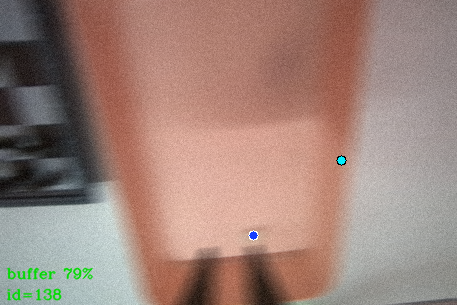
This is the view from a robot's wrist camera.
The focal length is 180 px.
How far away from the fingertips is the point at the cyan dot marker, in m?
0.117 m
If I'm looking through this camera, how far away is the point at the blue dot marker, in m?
0.200 m
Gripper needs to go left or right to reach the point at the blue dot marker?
right
